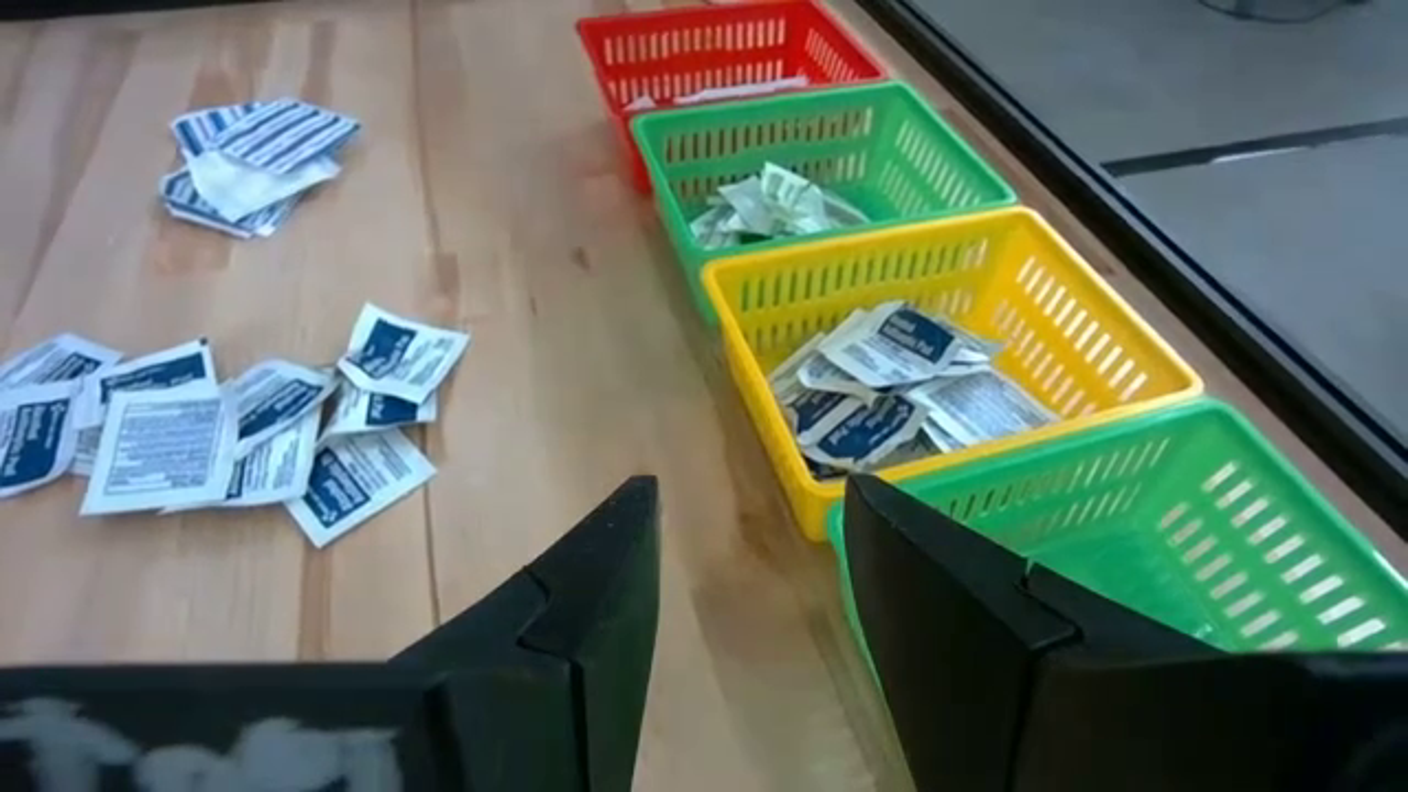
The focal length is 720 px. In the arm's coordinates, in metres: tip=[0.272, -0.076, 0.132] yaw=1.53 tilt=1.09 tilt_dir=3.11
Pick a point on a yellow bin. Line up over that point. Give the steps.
Yellow bin: pixel (984, 267)
Where the gripper would land: (741, 771)
Offset right in the image: about 0.117 m
Offset up in the image: about 0.202 m
Image right, in the arm's axes = (cos(yaw), sin(yaw)) = (cos(1.53), sin(1.53)) = (0.041, 0.999)
Image up, in the arm's axes = (-sin(yaw), cos(yaw)) = (-0.999, 0.041)
Move = offset right * image right + offset up * image up = 0.117 * (0.041, 0.999) + 0.202 * (-0.999, 0.041) = (-0.197, 0.125) m
Goal = tip + move = (0.272, -0.076) + (-0.197, 0.125) = (0.075, 0.049) m
Length of the move = sqrt((-0.197)^2 + 0.125^2) = 0.233 m
Lined up before moving (within 0.02 m)? 0.233 >= 0.02, so no
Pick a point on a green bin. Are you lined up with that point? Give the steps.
Green bin: pixel (863, 139)
Where the gripper would land: (741, 771)
Offset right in the image: about 0.076 m
Offset up in the image: about 0.308 m
Image right, in the arm's axes = (cos(yaw), sin(yaw)) = (cos(1.53), sin(1.53)) = (0.041, 0.999)
Image up, in the arm's axes = (-sin(yaw), cos(yaw)) = (-0.999, 0.041)
Move = offset right * image right + offset up * image up = 0.076 * (0.041, 0.999) + 0.308 * (-0.999, 0.041) = (-0.305, 0.089) m
Goal = tip + move = (0.272, -0.076) + (-0.305, 0.089) = (-0.033, 0.013) m
Length of the move = sqrt((-0.305)^2 + 0.089^2) = 0.318 m
Lined up (within 0.02 m)? 0.318 >= 0.02, so no
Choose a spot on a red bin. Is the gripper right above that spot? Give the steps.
Red bin: pixel (672, 53)
Where the gripper would land: (741, 771)
Offset right in the image: about -0.031 m
Offset up in the image: about 0.395 m
Image right, in the arm's axes = (cos(yaw), sin(yaw)) = (cos(1.53), sin(1.53)) = (0.041, 0.999)
Image up, in the arm's axes = (-sin(yaw), cos(yaw)) = (-0.999, 0.041)
Move = offset right * image right + offset up * image up = -0.031 * (0.041, 0.999) + 0.395 * (-0.999, 0.041) = (-0.396, -0.015) m
Goal = tip + move = (0.272, -0.076) + (-0.396, -0.015) = (-0.124, -0.091) m
Length of the move = sqrt((-0.396)^2 + (-0.015)^2) = 0.396 m
Lined up (within 0.02 m)? 0.396 >= 0.02, so no
